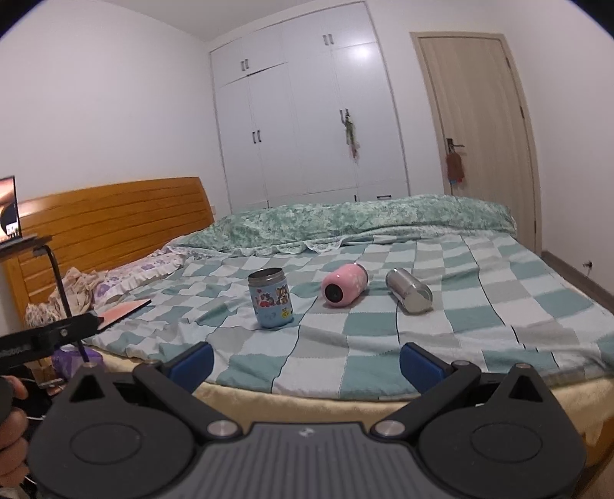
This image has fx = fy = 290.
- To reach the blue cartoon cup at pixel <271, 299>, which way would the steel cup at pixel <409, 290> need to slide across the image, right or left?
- left
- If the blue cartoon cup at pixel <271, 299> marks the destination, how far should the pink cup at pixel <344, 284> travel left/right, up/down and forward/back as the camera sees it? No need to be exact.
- left by 154 mm / down by 28 mm / back by 53 mm
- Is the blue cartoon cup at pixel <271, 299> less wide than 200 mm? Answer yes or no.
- yes
